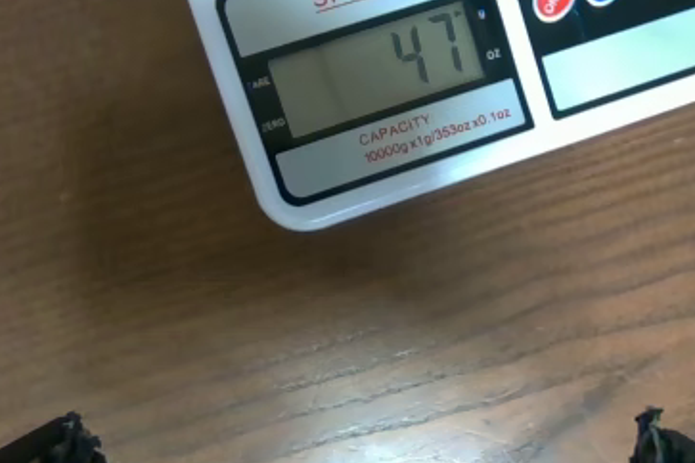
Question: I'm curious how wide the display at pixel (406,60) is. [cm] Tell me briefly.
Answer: In reality, the display at pixel (406,60) is 1.9cm wide.

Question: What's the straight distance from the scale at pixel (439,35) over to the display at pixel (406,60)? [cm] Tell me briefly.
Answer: The Euclidean distance from the scale at pixel (439,35) to the display at pixel (406,60) measures 1.0cm.

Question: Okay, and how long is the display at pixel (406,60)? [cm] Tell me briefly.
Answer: The longest measurement of the display at pixel (406,60) is around 5.1cm.

